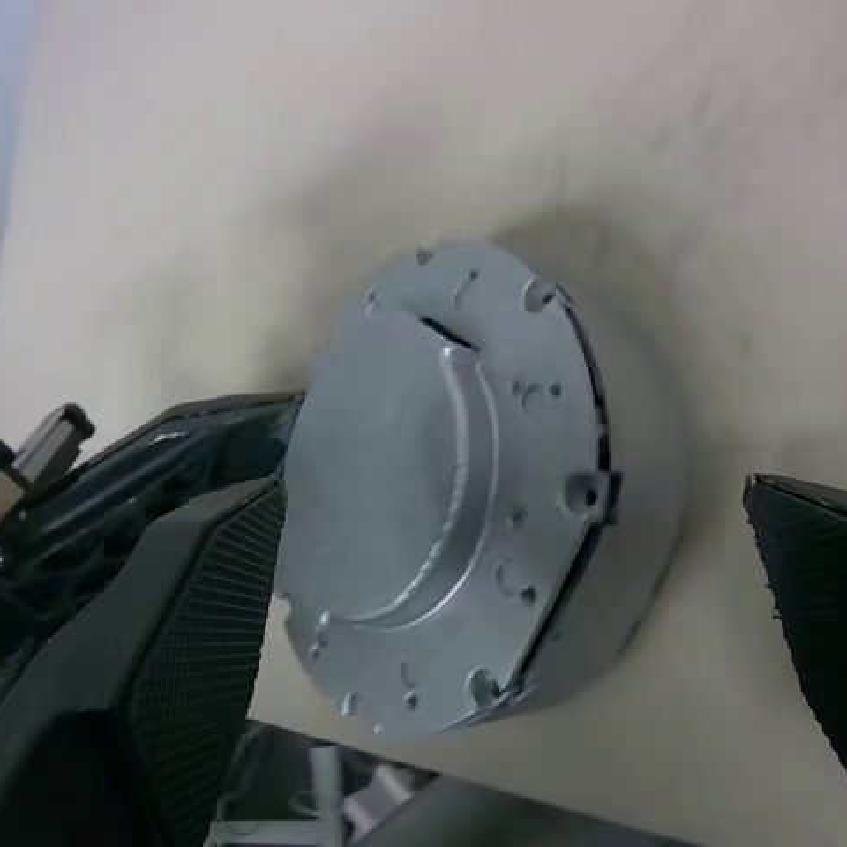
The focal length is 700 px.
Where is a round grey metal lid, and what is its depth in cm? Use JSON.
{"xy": [449, 480], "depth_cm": 11.4}
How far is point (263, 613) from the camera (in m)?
0.09
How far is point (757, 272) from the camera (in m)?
0.12
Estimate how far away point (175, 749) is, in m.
0.06
